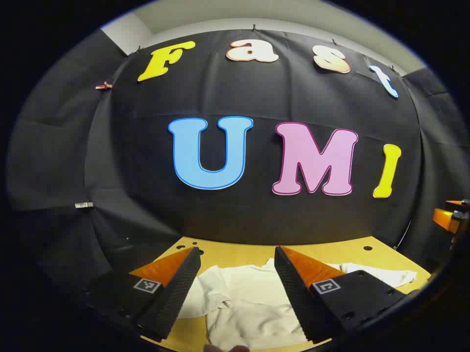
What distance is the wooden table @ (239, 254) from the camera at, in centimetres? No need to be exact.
60
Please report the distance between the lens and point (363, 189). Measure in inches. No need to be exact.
21
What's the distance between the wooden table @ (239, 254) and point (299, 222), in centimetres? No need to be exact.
31
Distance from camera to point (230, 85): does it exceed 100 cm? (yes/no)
no
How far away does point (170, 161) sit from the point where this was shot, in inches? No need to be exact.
24
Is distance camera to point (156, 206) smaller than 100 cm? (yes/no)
yes
